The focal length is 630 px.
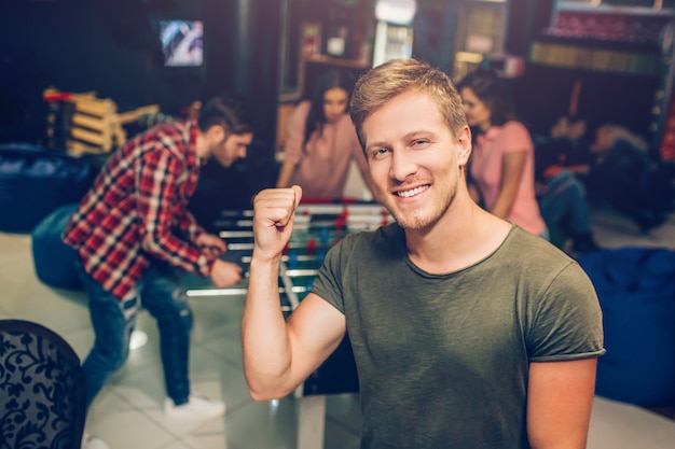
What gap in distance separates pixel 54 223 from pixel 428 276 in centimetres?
375

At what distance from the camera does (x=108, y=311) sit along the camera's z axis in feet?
9.04

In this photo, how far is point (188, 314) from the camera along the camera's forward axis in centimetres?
297

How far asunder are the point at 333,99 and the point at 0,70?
5.16 m

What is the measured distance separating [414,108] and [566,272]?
495mm

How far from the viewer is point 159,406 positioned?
129 inches

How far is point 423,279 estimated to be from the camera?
1463 mm

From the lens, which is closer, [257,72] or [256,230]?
[256,230]

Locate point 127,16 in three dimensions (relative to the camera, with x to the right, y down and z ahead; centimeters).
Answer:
(-219, -217, 658)

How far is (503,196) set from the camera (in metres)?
3.26

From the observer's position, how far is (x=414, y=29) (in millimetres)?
5996

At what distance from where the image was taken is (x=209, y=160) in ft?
16.8

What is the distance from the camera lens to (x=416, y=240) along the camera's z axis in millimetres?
1496

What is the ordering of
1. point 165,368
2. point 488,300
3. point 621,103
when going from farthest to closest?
point 621,103, point 165,368, point 488,300

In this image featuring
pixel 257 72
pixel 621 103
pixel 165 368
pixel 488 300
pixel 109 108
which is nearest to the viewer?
pixel 488 300

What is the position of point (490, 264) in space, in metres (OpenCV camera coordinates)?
(0.34, 0.09, 1.40)

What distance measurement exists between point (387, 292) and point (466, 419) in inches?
13.2

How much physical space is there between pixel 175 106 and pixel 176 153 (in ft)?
20.2

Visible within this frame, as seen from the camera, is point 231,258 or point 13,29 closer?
point 231,258

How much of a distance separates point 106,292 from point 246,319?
4.70ft

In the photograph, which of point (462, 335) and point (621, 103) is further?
point (621, 103)

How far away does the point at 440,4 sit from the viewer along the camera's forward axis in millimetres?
11648

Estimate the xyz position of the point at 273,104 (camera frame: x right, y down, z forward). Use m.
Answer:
(-0.46, -0.85, 4.48)
